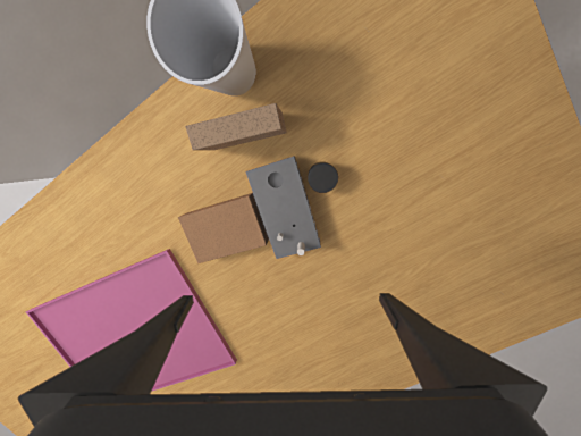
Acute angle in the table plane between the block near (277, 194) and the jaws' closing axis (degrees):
73 degrees
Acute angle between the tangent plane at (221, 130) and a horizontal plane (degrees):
0 degrees
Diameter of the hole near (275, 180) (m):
0.021 metres
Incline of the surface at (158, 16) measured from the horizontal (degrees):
84 degrees
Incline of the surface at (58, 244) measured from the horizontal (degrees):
0 degrees
